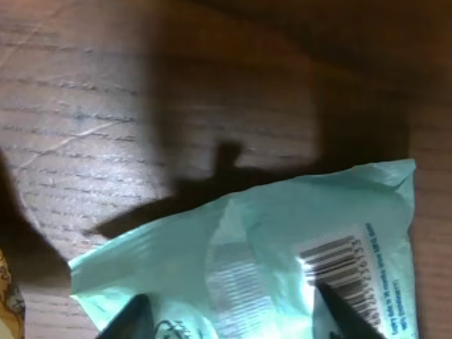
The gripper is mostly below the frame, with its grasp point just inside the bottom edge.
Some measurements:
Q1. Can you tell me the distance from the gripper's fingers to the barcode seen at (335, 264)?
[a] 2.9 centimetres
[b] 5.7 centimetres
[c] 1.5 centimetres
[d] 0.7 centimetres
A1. [a]

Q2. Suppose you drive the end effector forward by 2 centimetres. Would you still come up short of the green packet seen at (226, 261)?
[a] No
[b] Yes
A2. [a]

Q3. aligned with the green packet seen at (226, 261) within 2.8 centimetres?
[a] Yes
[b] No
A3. [a]

